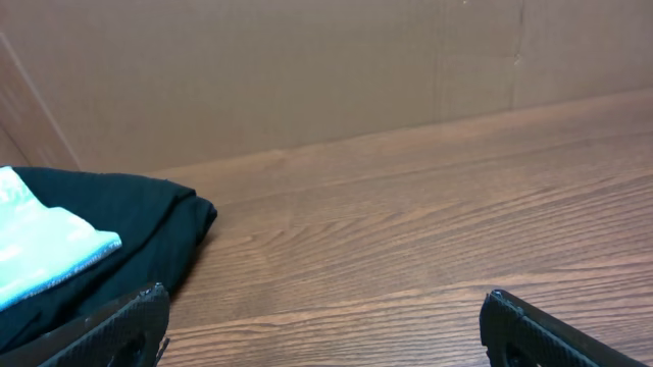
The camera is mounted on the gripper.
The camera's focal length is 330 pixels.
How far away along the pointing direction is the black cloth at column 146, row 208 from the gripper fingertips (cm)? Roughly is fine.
23 cm ahead.
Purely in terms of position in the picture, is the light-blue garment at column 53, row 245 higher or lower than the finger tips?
In the picture, the light-blue garment at column 53, row 245 appears higher than the finger tips.
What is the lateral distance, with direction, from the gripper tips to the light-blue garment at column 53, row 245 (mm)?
About 241 mm left, I think.
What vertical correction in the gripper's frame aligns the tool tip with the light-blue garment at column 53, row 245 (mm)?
Go 103 mm down.
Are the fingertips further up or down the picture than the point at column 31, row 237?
In the picture, the fingertips appear further down.
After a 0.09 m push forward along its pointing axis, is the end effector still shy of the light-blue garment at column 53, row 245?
Yes
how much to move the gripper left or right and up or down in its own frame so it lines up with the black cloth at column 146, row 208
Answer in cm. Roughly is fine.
The gripper should go 19 cm left and 10 cm down.
